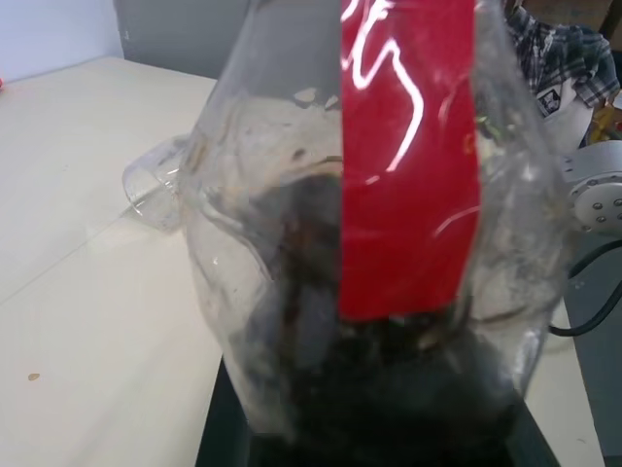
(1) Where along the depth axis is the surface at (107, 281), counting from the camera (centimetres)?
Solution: 28.7cm
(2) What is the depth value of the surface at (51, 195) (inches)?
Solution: 14.4in
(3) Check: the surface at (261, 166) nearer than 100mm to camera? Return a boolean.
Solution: False
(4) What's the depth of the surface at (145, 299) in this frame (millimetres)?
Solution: 276mm
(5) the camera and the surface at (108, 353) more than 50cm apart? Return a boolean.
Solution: False
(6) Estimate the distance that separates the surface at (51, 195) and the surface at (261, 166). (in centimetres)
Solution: 30.2cm
